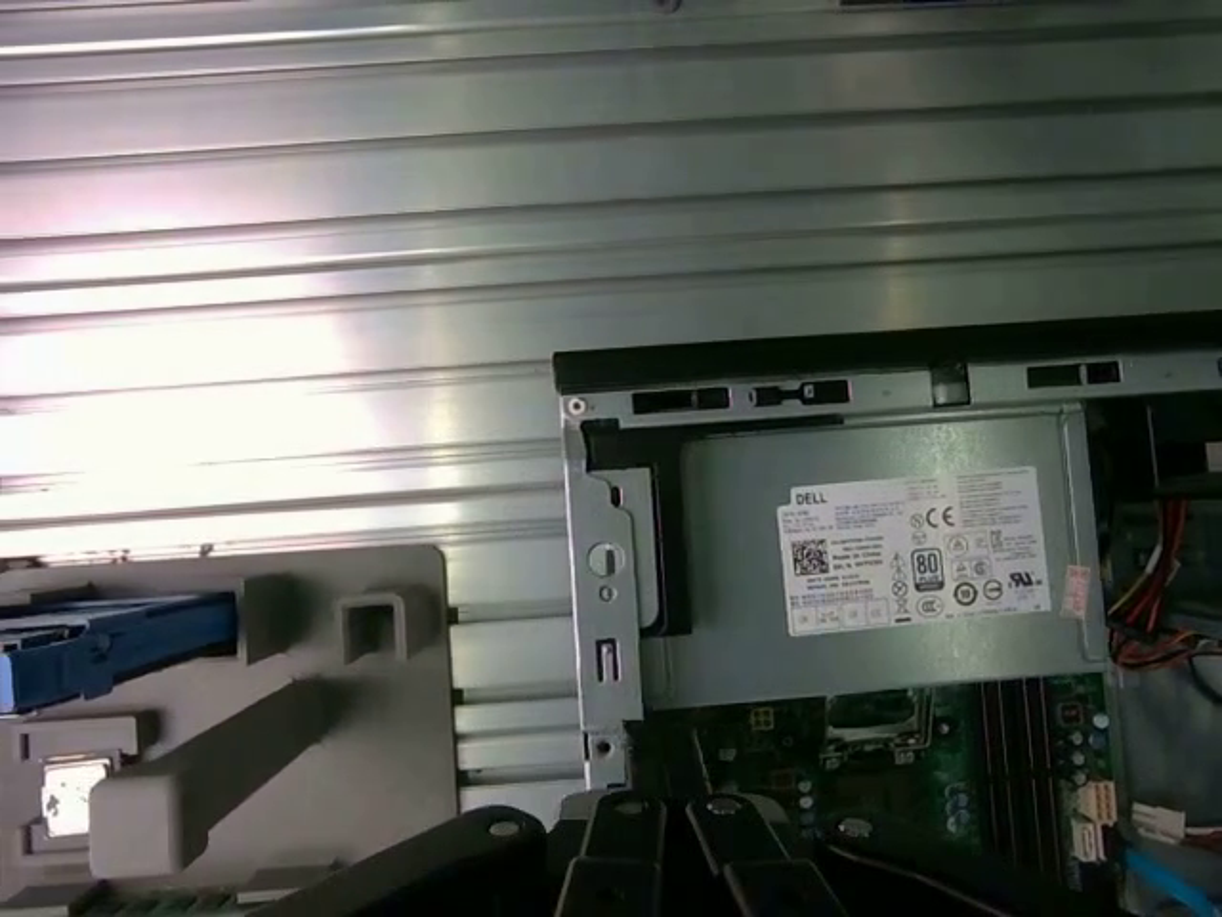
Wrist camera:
Input: Which is closer to the camera if you compare the grey power supply and the grey fixture? Answer in JSON.
Output: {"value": "grey power supply"}
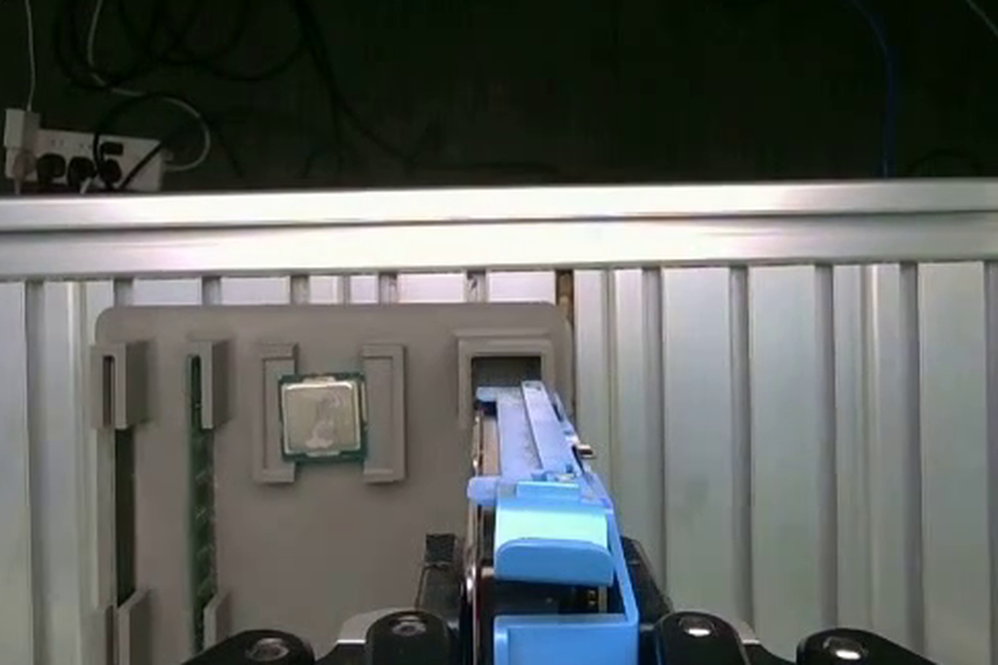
Input: Which is closer to the camera if you compare the memory stick and the disk? Answer in JSON.
Output: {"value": "disk"}
